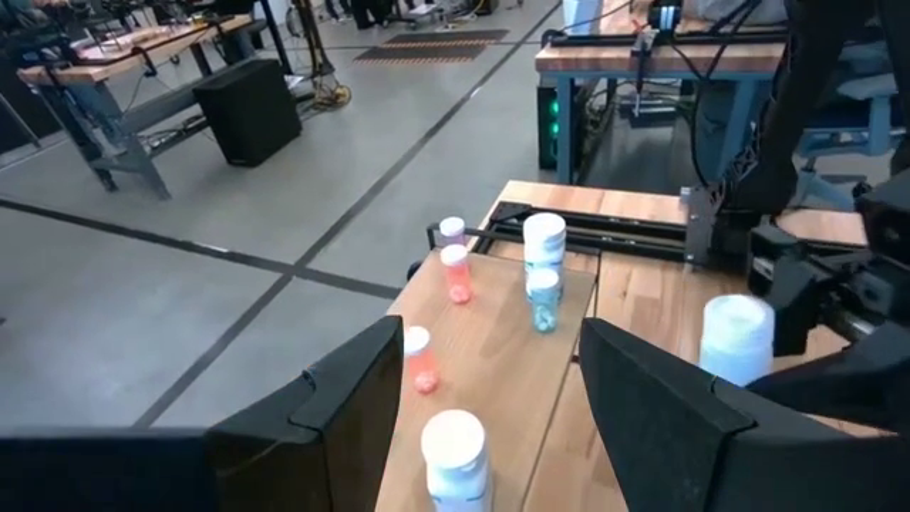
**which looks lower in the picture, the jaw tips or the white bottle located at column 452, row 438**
the white bottle located at column 452, row 438

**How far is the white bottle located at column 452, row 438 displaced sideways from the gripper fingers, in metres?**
left: 0.014 metres

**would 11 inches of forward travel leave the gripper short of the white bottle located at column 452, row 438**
no

